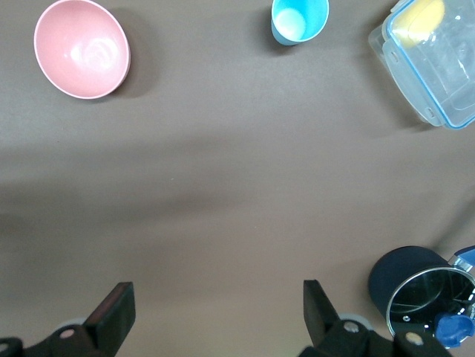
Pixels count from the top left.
What's the gripper-frame vertical offset between the gripper's line and the blue cup located at <299, 20>? up 10.8 inches
How far forward until the jaws are level with the blue cup located at <299, 20>? 12.6 inches
For the next grasp on the blue cup located at <299, 20>, shift left or shift right? right
